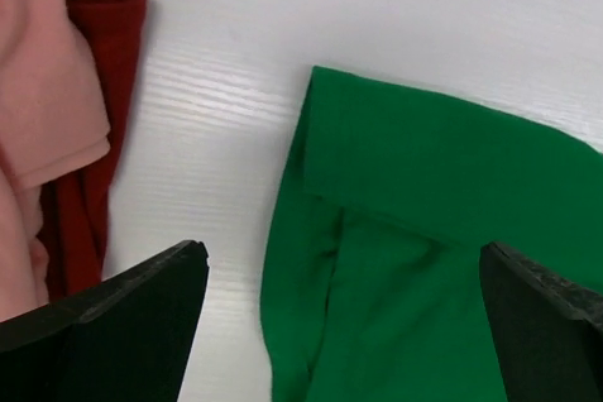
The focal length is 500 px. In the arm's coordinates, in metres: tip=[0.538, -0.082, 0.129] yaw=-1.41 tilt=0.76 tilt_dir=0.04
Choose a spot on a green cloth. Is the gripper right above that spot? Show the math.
Green cloth: at (405, 178)
Spot straight below the gripper: (328, 200)
Error right in the image ≈ 0.037 m
Error up in the image ≈ 0.010 m
Image right, in the arm's axes = (cos(yaw), sin(yaw)) = (cos(-1.41), sin(-1.41)) = (0.160, -0.987)
Image up, in the arm's axes = (-sin(yaw), cos(yaw)) = (0.987, 0.160)
Move = error right × image right + error up × image up = 0.037 × (0.160, -0.987) + 0.010 × (0.987, 0.160) = (0.016, -0.035) m
Target = tip + move = (0.538, -0.082) + (0.016, -0.035) = (0.554, -0.117) m
Distance to move = √(0.016² + (-0.035)²) = 0.038 m
Lined up (within 0.02 m)? 0.038 ≥ 0.02, so no
